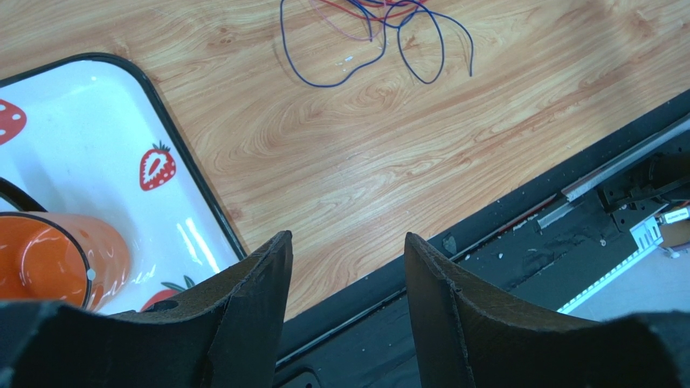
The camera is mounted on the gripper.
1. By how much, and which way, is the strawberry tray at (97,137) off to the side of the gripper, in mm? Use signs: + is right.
-219
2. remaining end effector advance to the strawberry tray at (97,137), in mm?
148
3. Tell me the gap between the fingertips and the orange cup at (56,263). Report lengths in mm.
276
